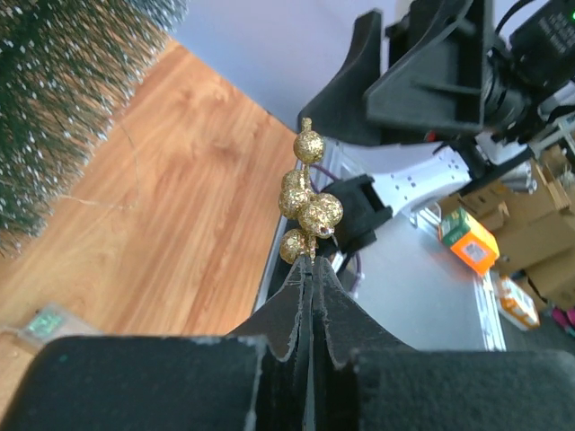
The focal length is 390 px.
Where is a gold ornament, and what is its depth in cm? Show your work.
Location: (309, 141)
Edge pixels: (294, 151), (318, 135)
Size in pixels = √((318 − 294)² + (151 − 135)²) = 29 px
Physical size ≈ 1.2 cm
Depth = focal length × physical size ÷ size in pixels = 390 × 1.2 ÷ 29 = 16.1 cm
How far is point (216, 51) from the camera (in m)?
0.677
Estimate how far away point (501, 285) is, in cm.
296.3
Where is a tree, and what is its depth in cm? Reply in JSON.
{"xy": [39, 62], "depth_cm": 18.5}
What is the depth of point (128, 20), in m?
0.183
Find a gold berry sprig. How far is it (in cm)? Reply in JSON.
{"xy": [314, 208], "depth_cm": 14.4}
